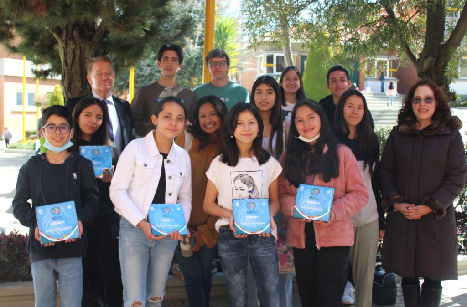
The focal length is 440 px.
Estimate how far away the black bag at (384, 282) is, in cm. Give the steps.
Edge pixels: (379, 264), (377, 305)
Physical size ≈ 39.9 cm
Size in pixels = √((379 - 377)² + (305 - 264)²) = 41 px
Distance = focal length × physical size / size in pixels = 440 × 39.9 / 41 = 428.2 cm
